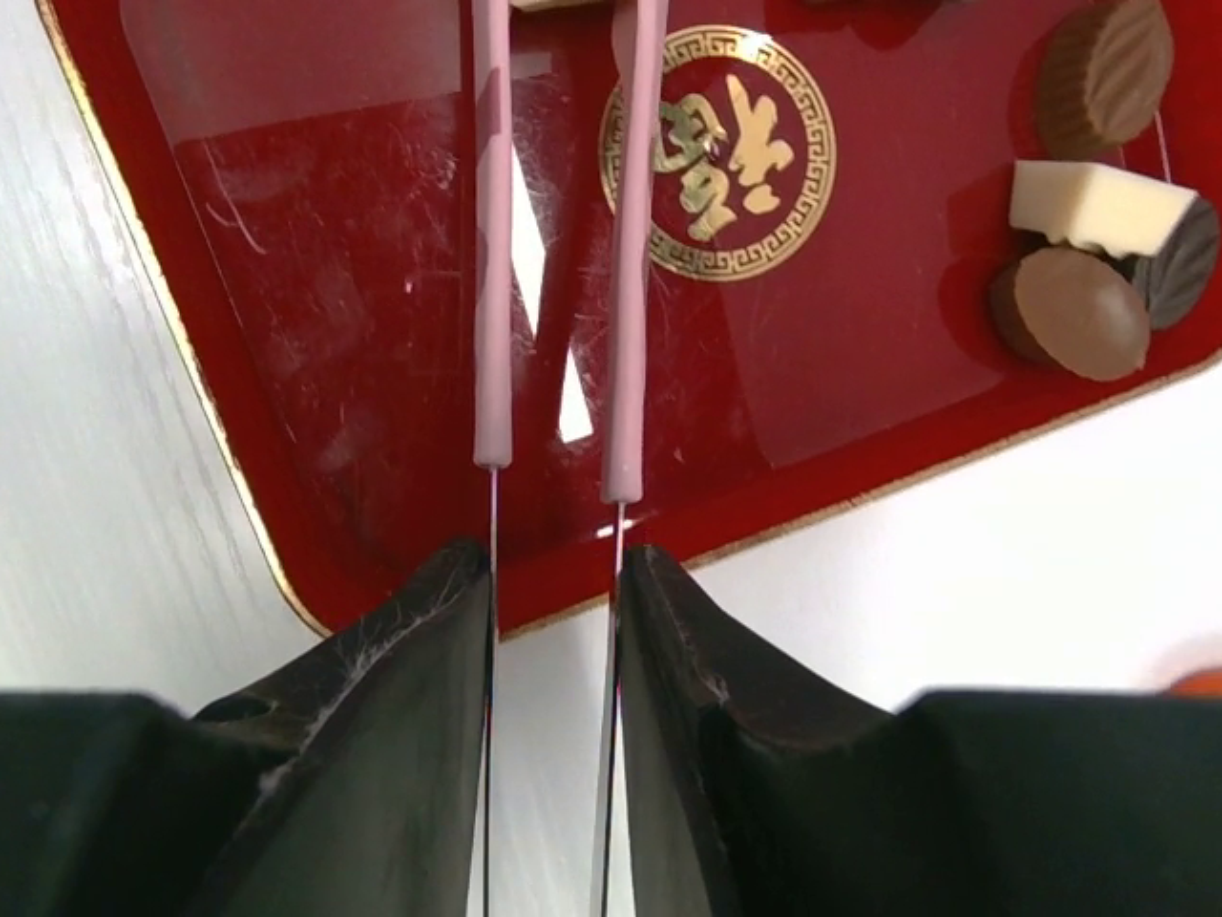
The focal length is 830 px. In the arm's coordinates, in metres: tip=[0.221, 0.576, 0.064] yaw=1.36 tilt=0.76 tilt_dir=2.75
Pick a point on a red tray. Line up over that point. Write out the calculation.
Red tray: at (279, 115)
Spot straight below the gripper: (528, 512)
Gap right in the image ≈ -0.051 m
Gap up in the image ≈ 0.085 m
Image right, in the arm's axes = (cos(yaw), sin(yaw)) = (cos(1.36), sin(1.36)) = (0.209, 0.978)
Image up, in the arm's axes = (-sin(yaw), cos(yaw)) = (-0.978, 0.209)
Move = gap right · image right + gap up · image up = -0.051 · (0.209, 0.978) + 0.085 · (-0.978, 0.209) = (-0.094, -0.032) m
New position = tip + move = (0.221, 0.576) + (-0.094, -0.032) = (0.127, 0.544) m
Length of the move = √((-0.094)² + (-0.032)²) = 0.099 m
Lined up before the move (within 0.02 m)? 0.099 ≥ 0.02, so no
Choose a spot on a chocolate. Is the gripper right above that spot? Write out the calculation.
Chocolate: at (1112, 46)
Spot straight below the gripper: (528, 512)
Gap right in the image ≈ 0.129 m
Gap up in the image ≈ 0.105 m
Image right, in the arm's axes = (cos(yaw), sin(yaw)) = (cos(1.36), sin(1.36)) = (0.209, 0.978)
Image up, in the arm's axes = (-sin(yaw), cos(yaw)) = (-0.978, 0.209)
Move = gap right · image right + gap up · image up = 0.129 · (0.209, 0.978) + 0.105 · (-0.978, 0.209) = (-0.076, 0.148) m
New position = tip + move = (0.221, 0.576) + (-0.076, 0.148) = (0.145, 0.724) m
Length of the move = √((-0.076)² + 0.148²) = 0.166 m
Lined up (within 0.02 m)? 0.166 ≥ 0.02, so no
